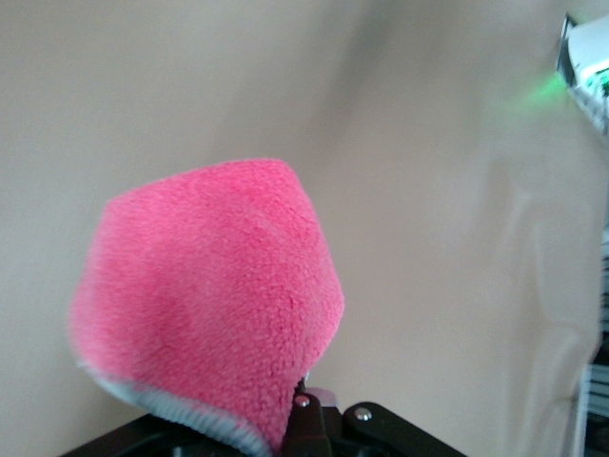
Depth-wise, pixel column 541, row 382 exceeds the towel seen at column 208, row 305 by 18 in.
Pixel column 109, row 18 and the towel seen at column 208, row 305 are 14 in apart.
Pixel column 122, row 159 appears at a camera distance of 13 in.
